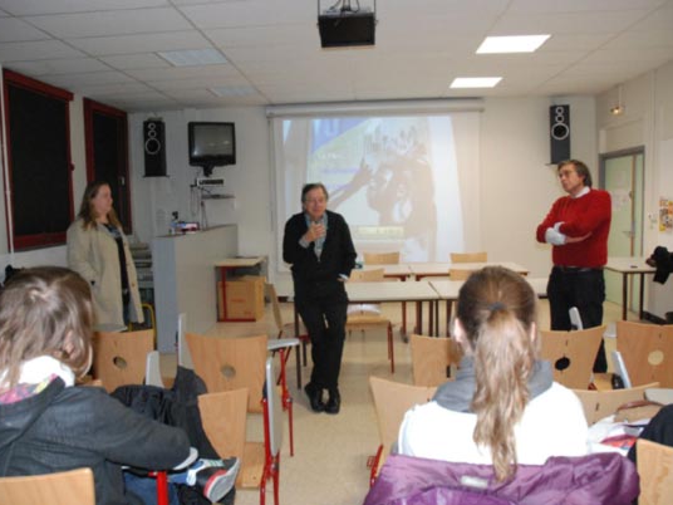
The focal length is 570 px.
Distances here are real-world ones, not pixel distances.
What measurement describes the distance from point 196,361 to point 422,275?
314 centimetres

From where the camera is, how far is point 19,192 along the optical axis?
5.19m

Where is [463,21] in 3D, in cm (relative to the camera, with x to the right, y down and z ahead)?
(93, -168, 416)

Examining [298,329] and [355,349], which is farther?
[355,349]

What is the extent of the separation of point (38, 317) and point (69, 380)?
0.55 ft

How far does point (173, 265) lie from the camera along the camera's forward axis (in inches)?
205

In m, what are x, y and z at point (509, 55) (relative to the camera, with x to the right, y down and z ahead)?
(1.56, -1.78, 5.19)

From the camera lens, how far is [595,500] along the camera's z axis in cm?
104

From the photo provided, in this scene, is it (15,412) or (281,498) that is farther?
(281,498)

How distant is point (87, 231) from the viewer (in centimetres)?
387

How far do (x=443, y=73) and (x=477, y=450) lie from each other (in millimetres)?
5221

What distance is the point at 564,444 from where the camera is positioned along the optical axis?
4.15 feet

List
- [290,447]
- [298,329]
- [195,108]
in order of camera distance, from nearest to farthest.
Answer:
[290,447] → [298,329] → [195,108]

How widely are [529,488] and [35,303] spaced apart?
1153 millimetres

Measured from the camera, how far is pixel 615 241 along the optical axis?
7182mm

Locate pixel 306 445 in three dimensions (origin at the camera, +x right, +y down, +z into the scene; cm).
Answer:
(-17, 112, 329)

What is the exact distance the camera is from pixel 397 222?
302 inches

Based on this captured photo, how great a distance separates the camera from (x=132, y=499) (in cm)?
149

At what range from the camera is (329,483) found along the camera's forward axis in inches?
112

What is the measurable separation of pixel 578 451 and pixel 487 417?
0.82ft

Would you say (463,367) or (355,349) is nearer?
(463,367)

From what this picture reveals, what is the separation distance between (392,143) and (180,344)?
535 cm

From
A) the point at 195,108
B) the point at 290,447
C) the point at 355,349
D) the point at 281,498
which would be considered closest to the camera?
the point at 281,498
